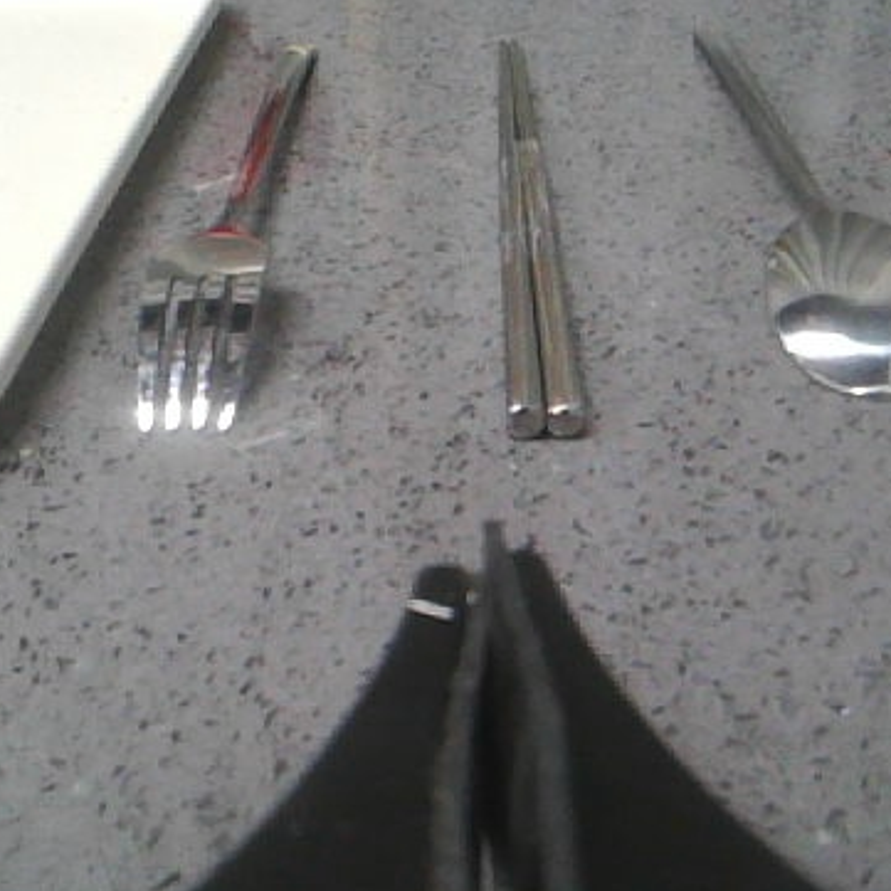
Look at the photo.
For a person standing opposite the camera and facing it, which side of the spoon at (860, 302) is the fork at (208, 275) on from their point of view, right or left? right
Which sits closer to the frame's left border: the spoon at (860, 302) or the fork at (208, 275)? the fork
